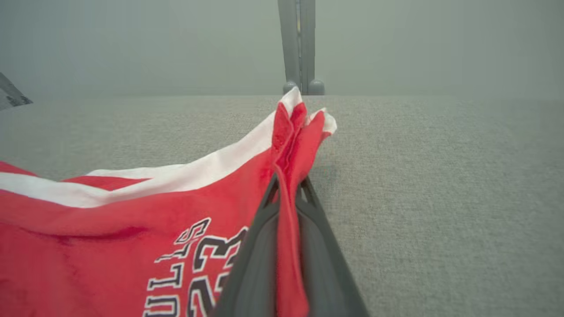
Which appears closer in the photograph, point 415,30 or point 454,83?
point 415,30

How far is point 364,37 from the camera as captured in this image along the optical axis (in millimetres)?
462

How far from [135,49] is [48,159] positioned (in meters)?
0.454

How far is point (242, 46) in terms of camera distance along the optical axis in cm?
51.5

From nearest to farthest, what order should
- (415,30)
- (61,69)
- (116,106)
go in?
(116,106)
(415,30)
(61,69)

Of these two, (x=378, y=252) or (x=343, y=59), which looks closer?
(x=378, y=252)

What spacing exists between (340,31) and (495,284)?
1.599ft

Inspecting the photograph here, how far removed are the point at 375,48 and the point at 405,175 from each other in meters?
0.411

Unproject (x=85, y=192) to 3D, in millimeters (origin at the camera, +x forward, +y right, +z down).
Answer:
(162, -150, 26)

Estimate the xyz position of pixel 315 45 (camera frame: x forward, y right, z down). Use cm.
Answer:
(49.4, 7.8, -25.6)

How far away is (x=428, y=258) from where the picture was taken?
128mm

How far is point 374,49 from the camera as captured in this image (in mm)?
477

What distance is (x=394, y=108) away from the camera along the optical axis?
9.45 inches

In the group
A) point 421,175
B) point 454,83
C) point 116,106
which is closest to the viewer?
point 421,175

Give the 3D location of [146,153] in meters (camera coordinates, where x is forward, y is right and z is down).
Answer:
(0.216, -0.135, -0.004)

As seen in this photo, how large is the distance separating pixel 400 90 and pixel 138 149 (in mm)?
558

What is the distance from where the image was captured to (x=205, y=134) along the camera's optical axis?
0.230m

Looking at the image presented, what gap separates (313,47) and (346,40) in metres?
0.074

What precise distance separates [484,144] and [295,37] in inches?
16.58

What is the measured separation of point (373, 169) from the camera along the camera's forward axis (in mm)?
177

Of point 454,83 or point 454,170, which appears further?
point 454,83

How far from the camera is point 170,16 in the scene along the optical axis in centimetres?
48.9

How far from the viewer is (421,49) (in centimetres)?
45.8
